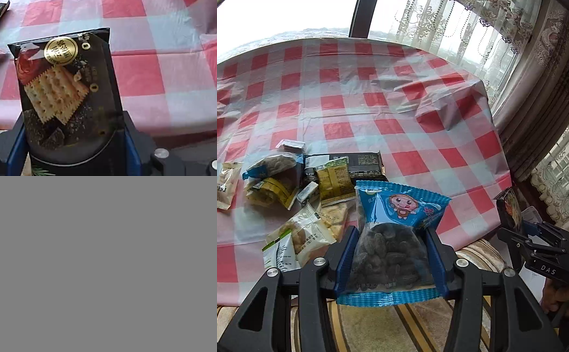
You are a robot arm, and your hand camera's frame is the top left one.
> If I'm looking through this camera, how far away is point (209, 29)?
Approximately 8.2 inches
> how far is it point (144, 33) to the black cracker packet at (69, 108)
Approximately 6.2 inches
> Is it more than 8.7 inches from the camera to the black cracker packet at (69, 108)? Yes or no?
No
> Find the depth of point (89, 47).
Approximately 4.3 inches
